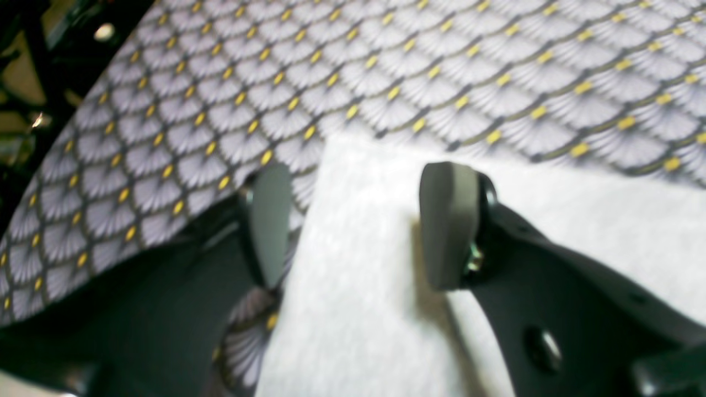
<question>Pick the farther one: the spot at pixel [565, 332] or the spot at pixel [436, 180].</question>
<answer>the spot at pixel [436, 180]</answer>
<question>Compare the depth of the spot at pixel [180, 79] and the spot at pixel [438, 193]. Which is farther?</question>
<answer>the spot at pixel [180, 79]</answer>
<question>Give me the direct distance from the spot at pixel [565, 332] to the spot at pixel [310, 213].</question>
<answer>11.6 centimetres</answer>
